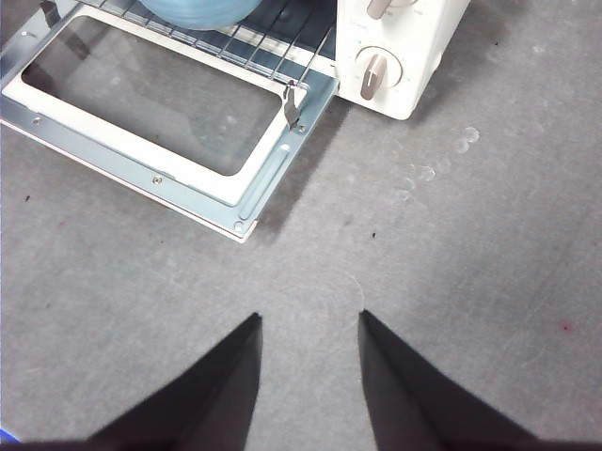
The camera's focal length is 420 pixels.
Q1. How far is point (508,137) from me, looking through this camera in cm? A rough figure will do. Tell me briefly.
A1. From the viewpoint of this photo, point (508,137) is 38 cm away.

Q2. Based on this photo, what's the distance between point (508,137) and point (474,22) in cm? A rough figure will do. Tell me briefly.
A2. Straight-line distance, point (508,137) to point (474,22): 14 cm.

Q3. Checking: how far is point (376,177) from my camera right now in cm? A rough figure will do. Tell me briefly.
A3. Relative to the camera, point (376,177) sits at a depth of 37 cm.

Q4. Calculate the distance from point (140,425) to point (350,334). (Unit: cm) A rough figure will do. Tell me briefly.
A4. A string stretched from point (140,425) to point (350,334) would measure 27 cm.

